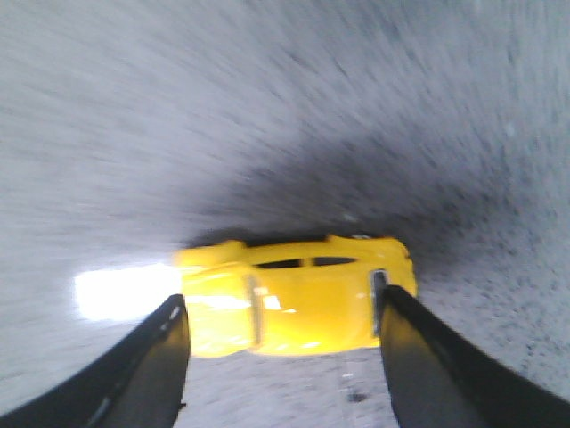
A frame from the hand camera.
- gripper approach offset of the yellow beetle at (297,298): 4.6 centimeters
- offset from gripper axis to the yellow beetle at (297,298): right by 0.3 centimeters, down by 2.2 centimeters
